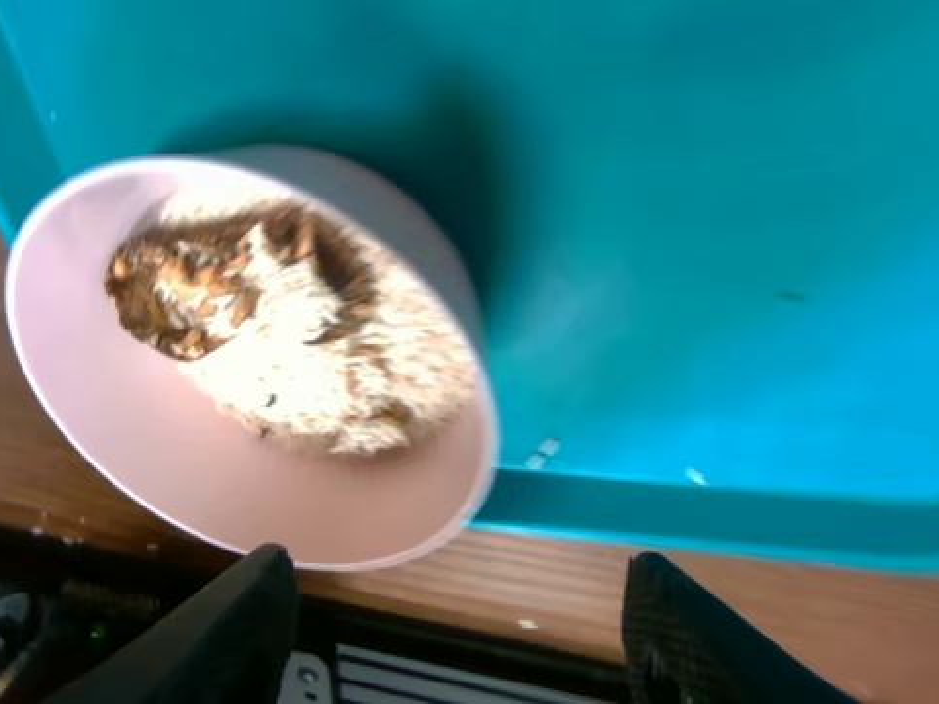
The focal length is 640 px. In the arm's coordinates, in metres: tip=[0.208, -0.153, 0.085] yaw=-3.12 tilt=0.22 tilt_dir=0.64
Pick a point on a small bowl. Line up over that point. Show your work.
Small bowl: at (357, 511)
Going straight down, the gripper lands at: (521, 295)
Offset right in the image ≈ -0.041 m
Offset up in the image ≈ -0.062 m
Image right, in the arm's axes = (cos(yaw), sin(yaw)) = (cos(-3.12), sin(-3.12)) = (-1.000, -0.022)
Image up, in the arm's axes = (-sin(yaw), cos(yaw)) = (0.022, -1.000)
Move = offset right × image right + offset up × image up = -0.041 × (-1.000, -0.022) + (-0.062) × (0.022, -1.000) = (0.040, 0.063) m
Goal = tip + move = (0.208, -0.153) + (0.040, 0.063) = (0.248, -0.090) m
Distance to move = √(0.040² + 0.063²) = 0.075 m
Lined up already (within 0.02 m)? 0.075 ≥ 0.02, so no
